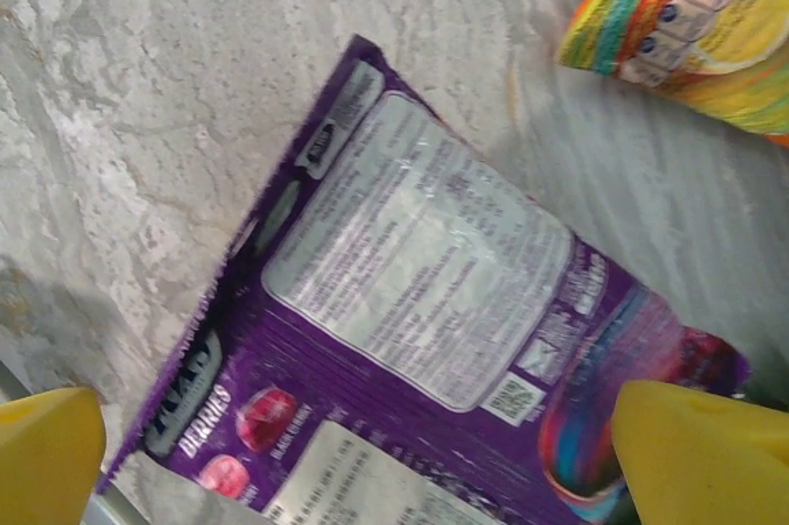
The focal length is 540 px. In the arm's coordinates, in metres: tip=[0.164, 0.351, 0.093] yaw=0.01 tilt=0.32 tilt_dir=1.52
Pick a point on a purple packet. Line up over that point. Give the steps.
Purple packet: at (402, 362)
Where the gripper would land: (355, 340)
Gap right in the image: about 0.011 m
Gap up in the image: about -0.007 m
Image right, in the arm's axes = (cos(yaw), sin(yaw)) = (cos(0.01), sin(0.01)) = (1.000, 0.010)
Image up, in the arm's axes = (-sin(yaw), cos(yaw)) = (-0.010, 1.000)
Move = gap right * image right + gap up * image up = 0.011 * (1.000, 0.010) + (-0.007) * (-0.010, 1.000) = (0.011, -0.007) m
Target = tip + move = (0.164, 0.351) + (0.011, -0.007) = (0.175, 0.344) m
Length of the move = sqrt(0.011^2 + (-0.007)^2) = 0.013 m
Already lined up (within 0.02 m)? 0.013 < 0.02, so yes
